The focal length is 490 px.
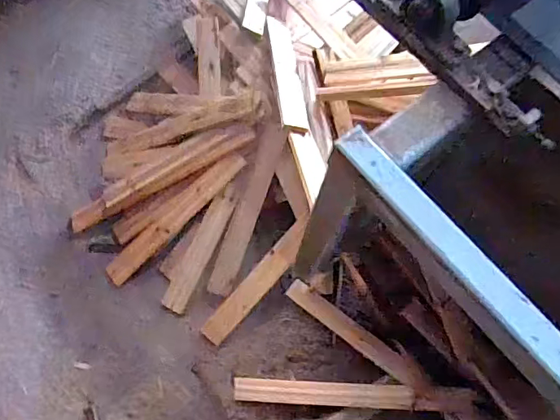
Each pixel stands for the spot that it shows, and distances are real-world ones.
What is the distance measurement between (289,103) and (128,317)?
69.3 centimetres

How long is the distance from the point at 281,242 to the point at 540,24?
2.621 ft

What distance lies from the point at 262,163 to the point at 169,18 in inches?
26.99

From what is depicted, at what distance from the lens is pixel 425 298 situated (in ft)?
3.966

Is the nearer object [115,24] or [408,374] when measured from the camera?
[408,374]

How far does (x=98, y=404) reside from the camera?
46.79 inches

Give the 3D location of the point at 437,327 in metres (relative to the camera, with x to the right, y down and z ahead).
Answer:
(0.376, 0.282, 1.192)

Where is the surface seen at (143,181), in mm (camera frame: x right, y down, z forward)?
(-371, -76, 1300)

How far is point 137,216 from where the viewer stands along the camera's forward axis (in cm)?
130.6

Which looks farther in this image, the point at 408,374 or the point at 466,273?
the point at 408,374

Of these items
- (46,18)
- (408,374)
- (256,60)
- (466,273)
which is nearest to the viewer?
(466,273)

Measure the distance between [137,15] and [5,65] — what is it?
45.4 cm

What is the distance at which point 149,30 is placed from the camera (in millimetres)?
1560

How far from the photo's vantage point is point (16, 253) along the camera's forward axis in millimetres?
1313

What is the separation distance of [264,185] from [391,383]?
0.593 meters

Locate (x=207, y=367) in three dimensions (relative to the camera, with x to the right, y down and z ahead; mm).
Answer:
(-189, 407, 1246)

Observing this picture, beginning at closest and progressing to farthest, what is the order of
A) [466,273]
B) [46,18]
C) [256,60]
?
[466,273] < [256,60] < [46,18]

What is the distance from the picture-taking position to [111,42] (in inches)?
59.64

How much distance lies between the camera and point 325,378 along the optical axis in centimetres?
126.2

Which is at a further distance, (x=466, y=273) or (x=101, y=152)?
(x=101, y=152)

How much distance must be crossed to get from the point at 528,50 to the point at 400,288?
723 millimetres

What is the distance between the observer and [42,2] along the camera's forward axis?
60.34 inches

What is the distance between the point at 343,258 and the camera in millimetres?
1308
